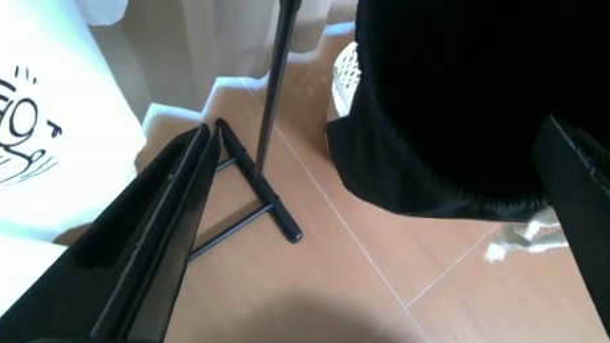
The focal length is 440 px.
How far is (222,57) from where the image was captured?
1118 mm

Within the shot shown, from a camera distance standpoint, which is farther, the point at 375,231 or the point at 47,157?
the point at 375,231

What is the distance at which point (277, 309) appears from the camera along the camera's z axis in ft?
3.691

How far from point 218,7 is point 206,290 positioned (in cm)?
68.5

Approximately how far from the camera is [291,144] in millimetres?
1294

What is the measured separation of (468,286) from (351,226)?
38.3 cm

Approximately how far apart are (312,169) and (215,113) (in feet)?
1.077

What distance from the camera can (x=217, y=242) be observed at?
1.154m

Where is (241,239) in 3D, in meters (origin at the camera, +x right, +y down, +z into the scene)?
(-0.167, 0.182, 1.180)

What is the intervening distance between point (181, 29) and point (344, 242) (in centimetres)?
69.1

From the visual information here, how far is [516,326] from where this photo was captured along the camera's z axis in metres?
1.186

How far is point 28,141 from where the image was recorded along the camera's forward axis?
1.635ft

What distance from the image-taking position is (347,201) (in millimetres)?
1257

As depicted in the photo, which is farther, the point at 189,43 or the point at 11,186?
the point at 189,43

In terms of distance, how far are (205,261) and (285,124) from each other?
0.452 meters

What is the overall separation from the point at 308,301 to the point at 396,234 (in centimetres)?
31.8

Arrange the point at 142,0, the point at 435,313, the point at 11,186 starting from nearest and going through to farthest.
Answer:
the point at 11,186, the point at 142,0, the point at 435,313

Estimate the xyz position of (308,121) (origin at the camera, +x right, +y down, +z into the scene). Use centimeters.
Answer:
(1.5, -15.5, 132.7)

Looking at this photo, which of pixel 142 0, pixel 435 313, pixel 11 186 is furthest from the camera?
pixel 435 313

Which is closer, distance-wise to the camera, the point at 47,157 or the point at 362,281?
the point at 47,157

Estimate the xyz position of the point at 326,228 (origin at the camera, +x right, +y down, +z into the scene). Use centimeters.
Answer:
(6.3, 15.9, 122.6)

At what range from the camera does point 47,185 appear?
57.0cm

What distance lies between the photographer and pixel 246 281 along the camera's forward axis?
114.0 cm
